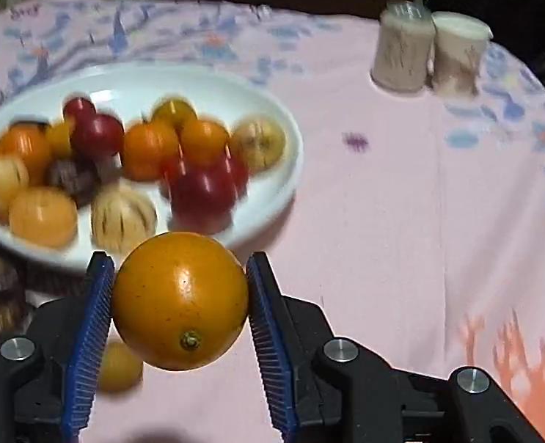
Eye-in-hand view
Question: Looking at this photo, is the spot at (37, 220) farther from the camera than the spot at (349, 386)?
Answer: yes

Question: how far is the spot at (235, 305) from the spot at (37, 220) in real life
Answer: about 7.3 in

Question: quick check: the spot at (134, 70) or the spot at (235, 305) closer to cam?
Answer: the spot at (235, 305)

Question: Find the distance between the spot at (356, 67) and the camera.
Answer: about 20.6 in

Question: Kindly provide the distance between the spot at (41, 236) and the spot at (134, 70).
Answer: about 8.8 in

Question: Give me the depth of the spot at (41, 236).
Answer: about 9.5 in

